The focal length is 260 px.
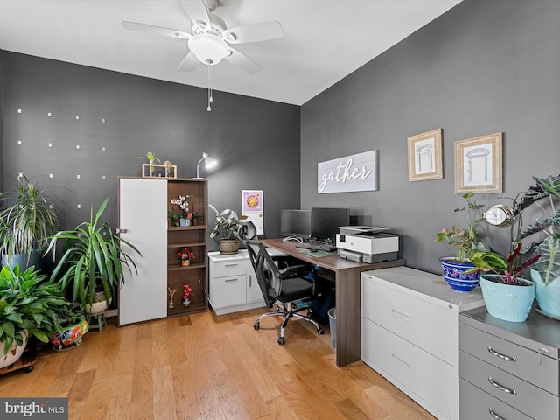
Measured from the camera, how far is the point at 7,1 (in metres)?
1.91

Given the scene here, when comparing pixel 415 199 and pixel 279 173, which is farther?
pixel 279 173

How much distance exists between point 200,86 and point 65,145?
5.40ft

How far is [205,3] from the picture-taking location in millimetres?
1833

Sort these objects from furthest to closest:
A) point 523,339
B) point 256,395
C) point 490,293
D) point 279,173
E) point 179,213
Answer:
point 279,173 > point 179,213 > point 256,395 > point 490,293 > point 523,339

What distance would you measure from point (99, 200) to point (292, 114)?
2780 millimetres

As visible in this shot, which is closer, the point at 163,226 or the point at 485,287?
the point at 485,287

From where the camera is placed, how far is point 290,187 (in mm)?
3932

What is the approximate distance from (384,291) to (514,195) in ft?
3.36

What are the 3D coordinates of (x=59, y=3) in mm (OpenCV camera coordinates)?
(-1614, -1518, 1920)

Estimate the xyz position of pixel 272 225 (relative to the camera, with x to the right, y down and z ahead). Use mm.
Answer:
(-108, 222, 3795)

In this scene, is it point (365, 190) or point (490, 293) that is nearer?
point (490, 293)

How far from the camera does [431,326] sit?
158 cm

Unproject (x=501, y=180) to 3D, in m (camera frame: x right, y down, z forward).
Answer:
(1.44, -0.19, 1.70)

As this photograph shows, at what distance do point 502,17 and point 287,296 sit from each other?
8.30 feet

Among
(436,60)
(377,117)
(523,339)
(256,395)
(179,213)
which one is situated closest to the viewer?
(523,339)

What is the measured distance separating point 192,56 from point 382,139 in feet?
6.22

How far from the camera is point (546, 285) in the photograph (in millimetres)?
1293

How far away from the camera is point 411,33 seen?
7.46 feet

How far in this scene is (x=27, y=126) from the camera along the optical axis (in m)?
2.62

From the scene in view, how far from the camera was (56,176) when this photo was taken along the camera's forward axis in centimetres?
272

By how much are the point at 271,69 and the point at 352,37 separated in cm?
94

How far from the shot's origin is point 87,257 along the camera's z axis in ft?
8.09
